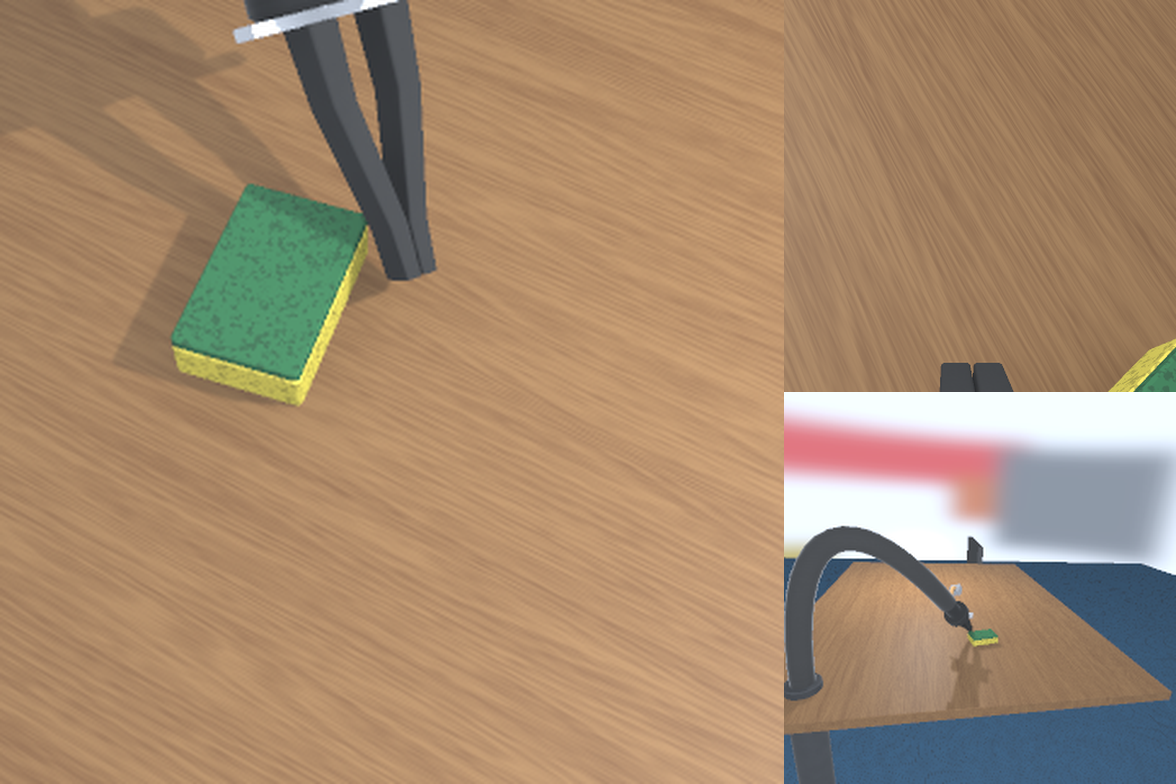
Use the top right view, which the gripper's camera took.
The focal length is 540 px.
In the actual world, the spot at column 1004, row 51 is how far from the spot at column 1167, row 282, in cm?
Somewhere around 12.0 cm.

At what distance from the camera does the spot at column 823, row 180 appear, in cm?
The camera is 18.6 cm from the spot at column 823, row 180.

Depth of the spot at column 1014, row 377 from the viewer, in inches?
The depth is 6.9 in.

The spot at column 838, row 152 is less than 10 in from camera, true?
Yep

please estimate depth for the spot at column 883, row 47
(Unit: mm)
Estimated at 226 mm.

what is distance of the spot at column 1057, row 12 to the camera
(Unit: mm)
Looks like 275 mm.

